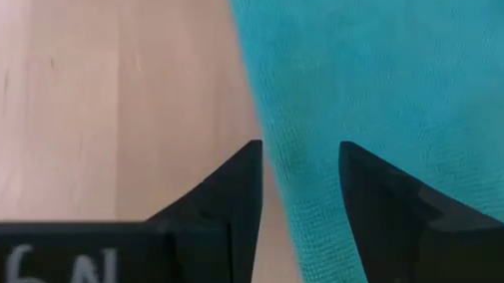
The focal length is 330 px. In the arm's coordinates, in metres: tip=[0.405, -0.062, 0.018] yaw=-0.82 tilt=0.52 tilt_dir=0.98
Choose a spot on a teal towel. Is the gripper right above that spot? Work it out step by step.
Teal towel: pixel (417, 26)
Going straight down, the gripper lands at: (307, 160)
Error right in the picture: about 0.045 m
Error up in the picture: about 0.054 m
Picture right, in the arm's axes = (cos(yaw), sin(yaw)) = (cos(-0.82), sin(-0.82)) = (0.682, -0.731)
Picture up, in the arm's axes = (-sin(yaw), cos(yaw)) = (0.731, 0.682)
Move = error right * picture right + error up * picture up = 0.045 * (0.682, -0.731) + 0.054 * (0.731, 0.682) = (0.070, 0.004) m
Goal = tip + move = (0.405, -0.062) + (0.070, 0.004) = (0.475, -0.058) m
Length of the move = sqrt(0.070^2 + 0.004^2) = 0.070 m
Lined up (within 0.02 m)? 0.070 >= 0.02, so no
